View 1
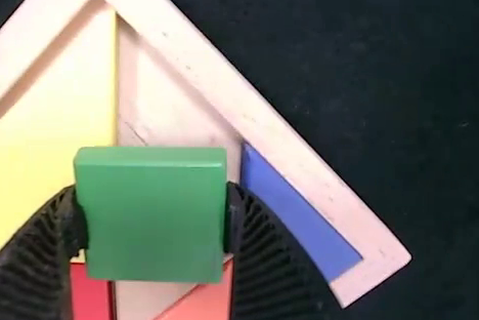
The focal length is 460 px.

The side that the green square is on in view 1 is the left.
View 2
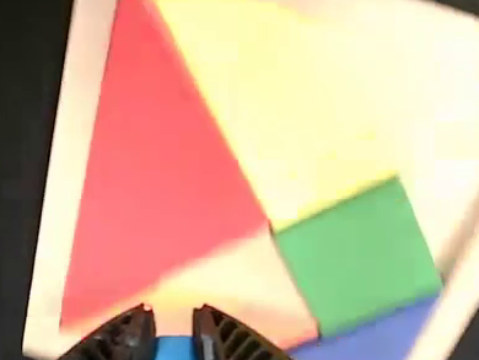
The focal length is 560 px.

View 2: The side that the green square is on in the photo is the right.
